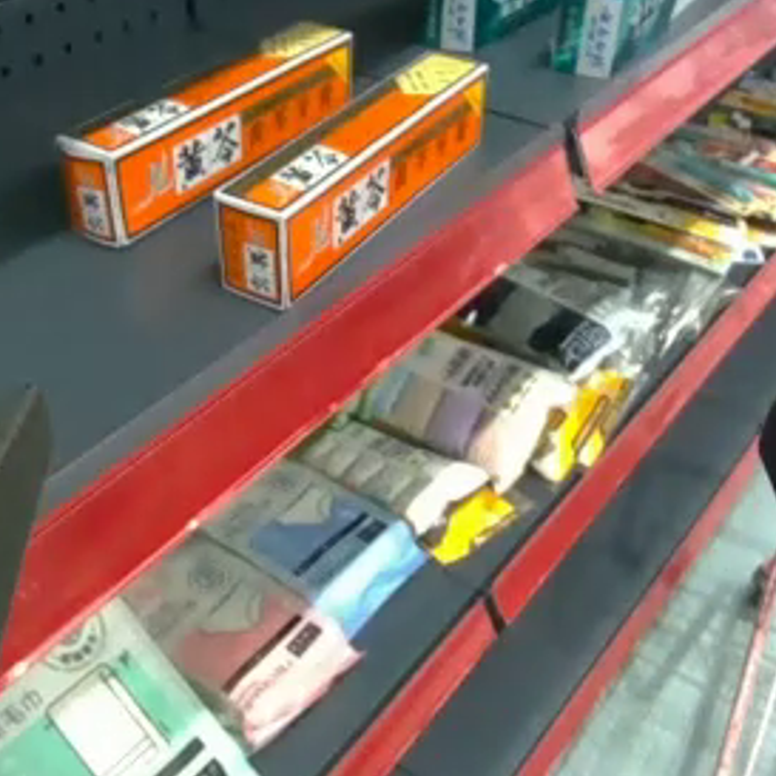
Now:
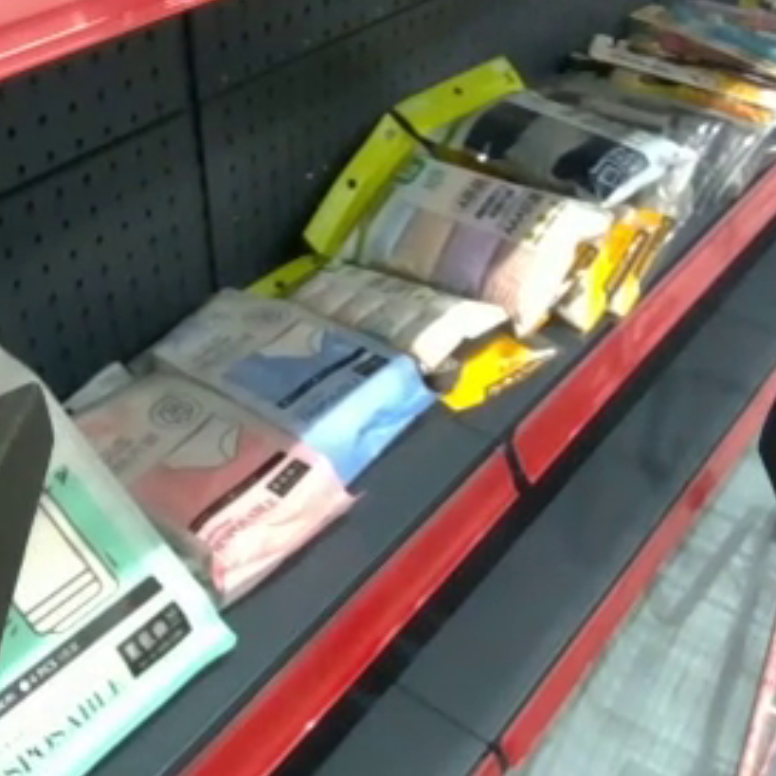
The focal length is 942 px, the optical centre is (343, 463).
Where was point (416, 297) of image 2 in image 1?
[410, 461]
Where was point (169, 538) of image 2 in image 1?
[206, 699]
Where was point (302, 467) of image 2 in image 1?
[315, 630]
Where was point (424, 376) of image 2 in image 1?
[417, 537]
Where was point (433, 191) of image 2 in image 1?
[425, 359]
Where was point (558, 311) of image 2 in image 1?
[533, 465]
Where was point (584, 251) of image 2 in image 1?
[554, 415]
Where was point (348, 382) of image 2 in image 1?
[352, 548]
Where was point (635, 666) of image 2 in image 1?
[611, 739]
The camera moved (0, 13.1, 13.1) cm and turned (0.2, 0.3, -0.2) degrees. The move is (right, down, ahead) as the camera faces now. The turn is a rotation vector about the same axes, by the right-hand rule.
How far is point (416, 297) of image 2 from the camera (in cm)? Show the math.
In image 1: (410, 461)
Lens distortion: small
Without the rotation = (410, 461) rotated by (-0.2, -0.3, 0.2) degrees = (405, 465)
Disparity in y = 465 - 297 = 168 px
Pixels from centre = 465 - 463 = 2 px
Depth = (focal length * move down - pixels from centre * move ahead) / disparity = (942 * 13.1 - 2 * 13.1) / 168 = (12340.2 - 26.2) / 168 = 12314 / 168 = 73.3 cm
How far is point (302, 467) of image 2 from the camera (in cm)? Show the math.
In image 1: (315, 630)
Lens distortion: small
Without the rotation = (315, 630) rotated by (-0.2, -0.3, 0.2) degrees = (309, 633)
Disparity in y = 633 - 467 = 166 px
Pixels from centre = 633 - 463 = 170 px
Depth = (focal length * move down - pixels from centre * move ahead) / disparity = (942 * 13.1 - 170 * 13.1) / 166 = (12340.2 - 2227) / 166 = 10113.2 / 166 = 60.9 cm
